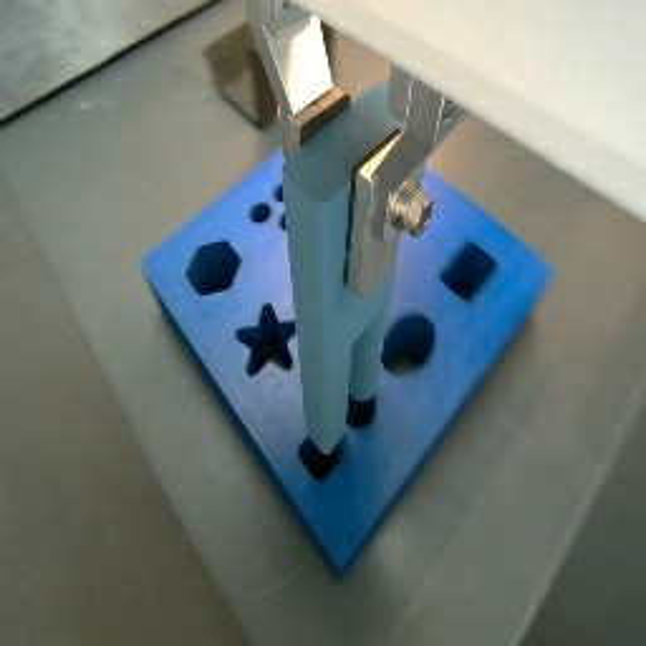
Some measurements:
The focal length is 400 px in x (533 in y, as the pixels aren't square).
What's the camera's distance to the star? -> about 11.9in
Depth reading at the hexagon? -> about 13.2in
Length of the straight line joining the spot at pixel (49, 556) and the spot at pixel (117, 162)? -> about 13.5in
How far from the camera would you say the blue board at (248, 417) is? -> about 10.1in
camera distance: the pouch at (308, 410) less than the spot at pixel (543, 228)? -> no pouch visible
